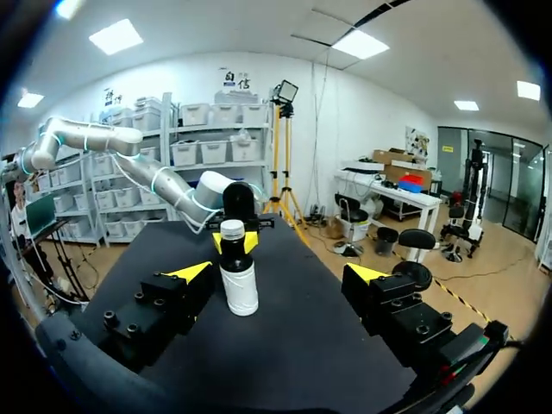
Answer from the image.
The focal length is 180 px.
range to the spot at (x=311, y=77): 2.22 m.
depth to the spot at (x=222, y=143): 1.68 m.
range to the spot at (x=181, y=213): 0.51 m.
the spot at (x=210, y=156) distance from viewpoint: 1.69 m.
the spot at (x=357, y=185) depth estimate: 2.37 m.
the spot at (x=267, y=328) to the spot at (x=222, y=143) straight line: 1.72 m.
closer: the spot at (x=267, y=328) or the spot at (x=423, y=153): The spot at (x=267, y=328).
